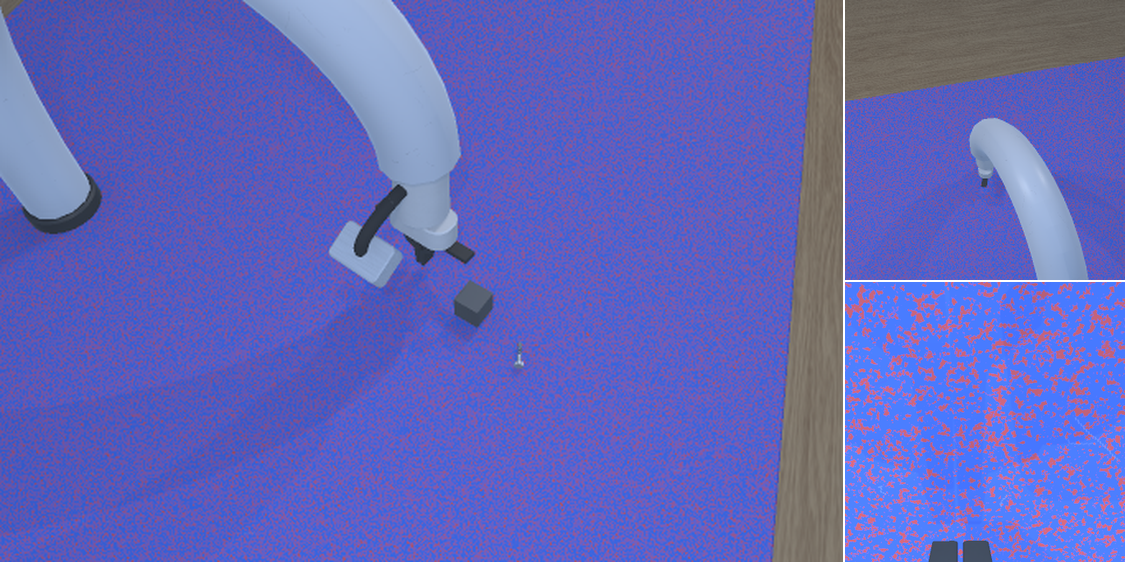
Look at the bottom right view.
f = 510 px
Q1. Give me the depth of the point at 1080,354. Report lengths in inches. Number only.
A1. 3.9

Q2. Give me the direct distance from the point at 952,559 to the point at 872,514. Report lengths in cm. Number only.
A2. 2.9

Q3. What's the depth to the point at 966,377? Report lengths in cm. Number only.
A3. 10.1

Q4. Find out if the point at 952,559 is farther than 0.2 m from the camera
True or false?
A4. false

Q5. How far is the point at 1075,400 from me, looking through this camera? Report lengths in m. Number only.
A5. 0.104

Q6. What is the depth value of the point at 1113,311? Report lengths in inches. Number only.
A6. 3.8

